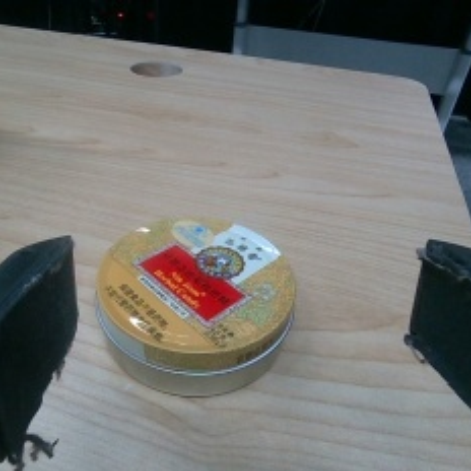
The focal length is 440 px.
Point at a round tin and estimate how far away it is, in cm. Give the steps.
Position in the image: (195, 285)
Endpoints: (96, 307), (293, 307)
Span in the image = 293 - 96 = 197 px
Real span ≈ 6.5 cm
Depth = focal length × real span / span in the image = 440 × 6.5 / 197 = 14.5 cm
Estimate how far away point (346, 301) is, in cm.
18.4
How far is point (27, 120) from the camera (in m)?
0.31
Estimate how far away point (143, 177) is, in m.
0.26
